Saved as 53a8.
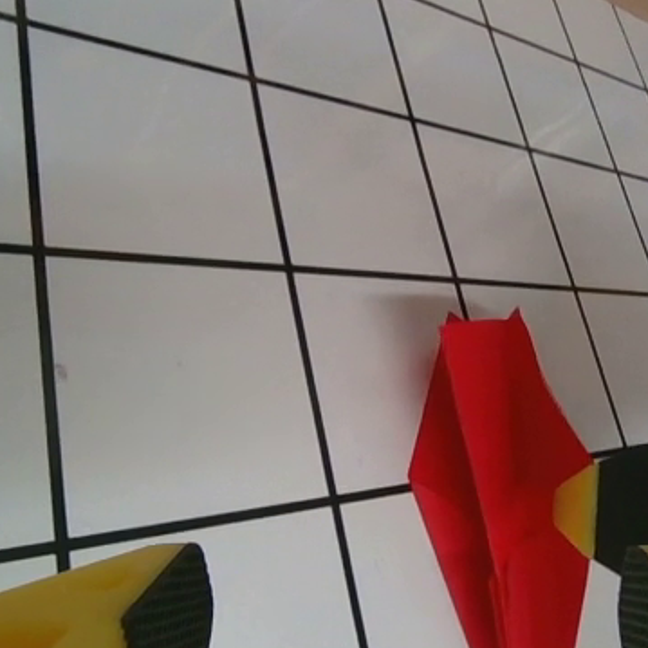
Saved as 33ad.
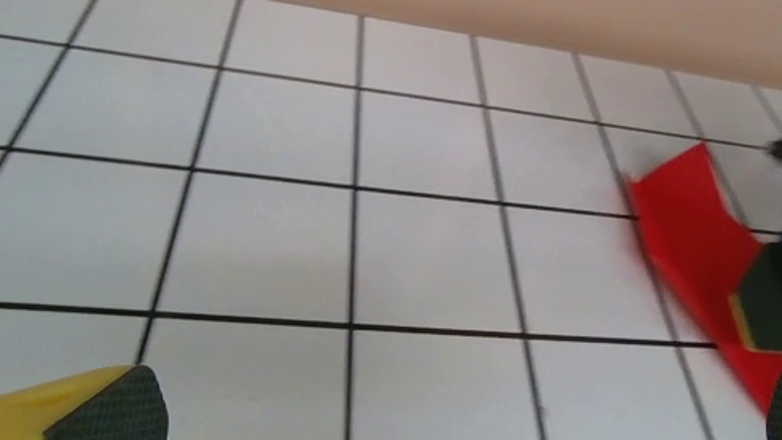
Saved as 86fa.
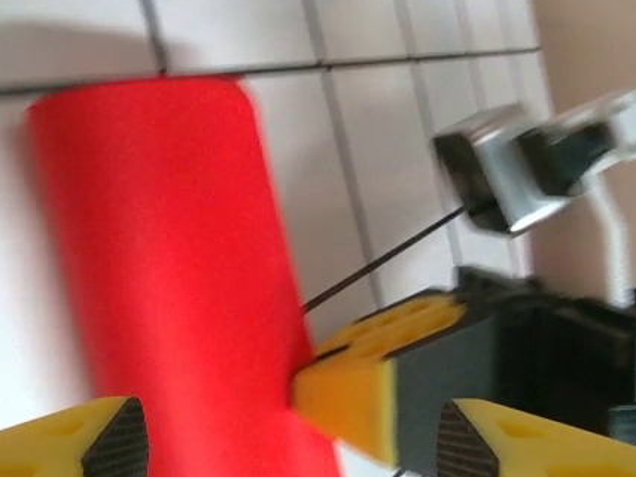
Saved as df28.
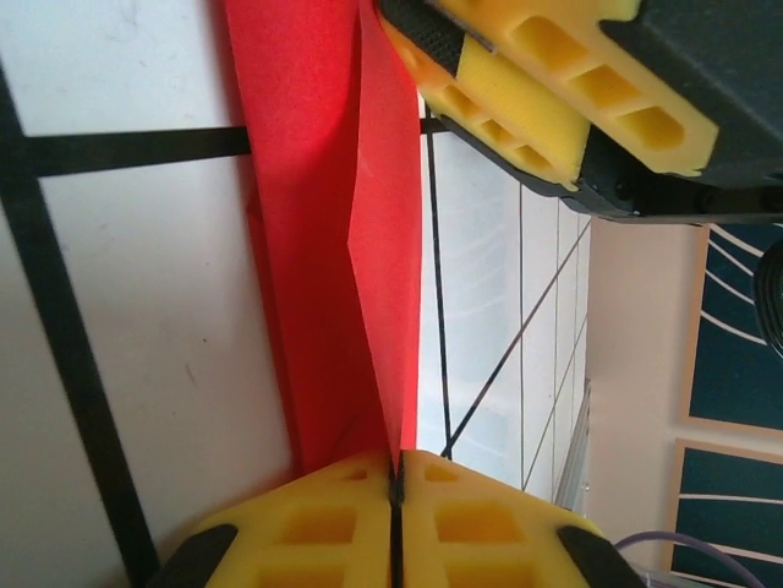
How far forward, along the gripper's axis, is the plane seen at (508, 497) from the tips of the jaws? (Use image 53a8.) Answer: 7 inches.
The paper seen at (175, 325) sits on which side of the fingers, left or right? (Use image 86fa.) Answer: Left.
